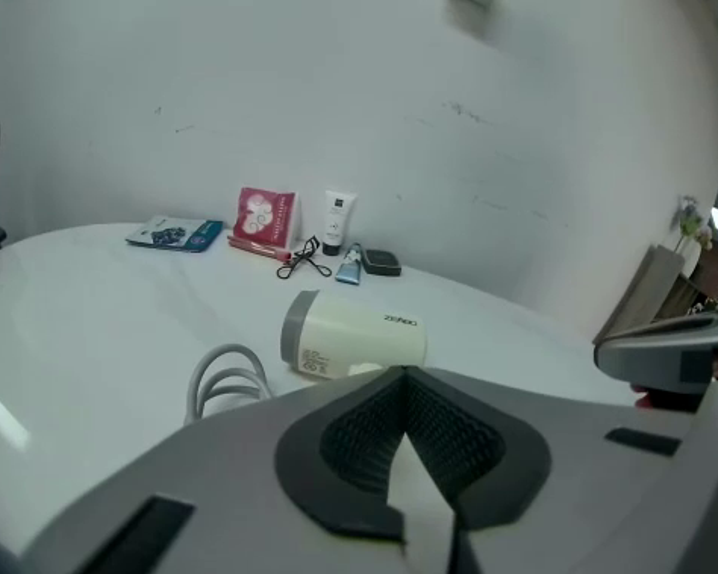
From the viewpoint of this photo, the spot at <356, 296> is 33.6 centimeters away.
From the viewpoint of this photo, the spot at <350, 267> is 38.0 centimeters away.
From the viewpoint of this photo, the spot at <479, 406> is 6.8 centimeters away.
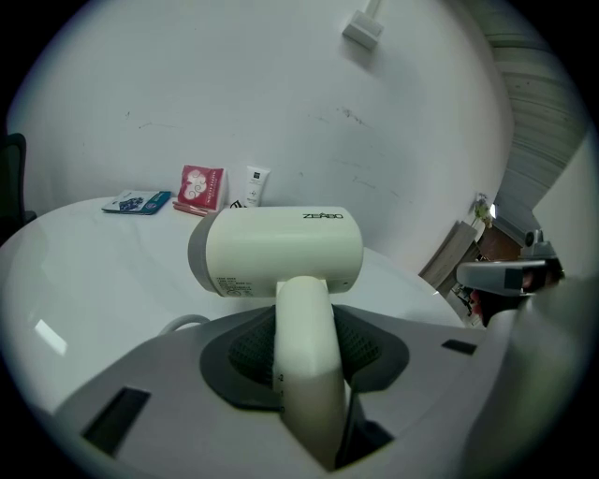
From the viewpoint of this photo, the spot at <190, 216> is 25.4 centimeters away.
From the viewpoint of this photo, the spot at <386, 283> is 27.6 centimeters away.
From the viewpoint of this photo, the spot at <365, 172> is 36.4 centimeters away.
